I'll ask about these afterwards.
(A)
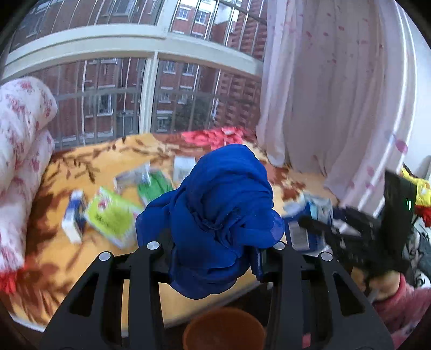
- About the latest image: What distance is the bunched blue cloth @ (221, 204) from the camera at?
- About 82 mm.
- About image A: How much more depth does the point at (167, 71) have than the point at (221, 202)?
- About 603 mm.
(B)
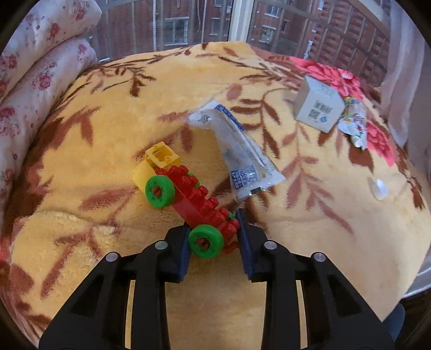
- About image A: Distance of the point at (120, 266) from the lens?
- About 62 mm.
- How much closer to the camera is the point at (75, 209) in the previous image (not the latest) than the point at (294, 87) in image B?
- 69 mm.
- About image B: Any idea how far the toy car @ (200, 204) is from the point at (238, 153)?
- About 72 mm.
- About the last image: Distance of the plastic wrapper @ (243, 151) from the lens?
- About 152 mm.
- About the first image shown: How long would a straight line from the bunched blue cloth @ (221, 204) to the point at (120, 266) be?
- About 61 mm.
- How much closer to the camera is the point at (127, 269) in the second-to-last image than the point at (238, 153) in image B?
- 89 mm.
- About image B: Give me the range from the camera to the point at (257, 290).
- About 91 mm.
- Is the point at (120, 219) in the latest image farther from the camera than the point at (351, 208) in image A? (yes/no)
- No.
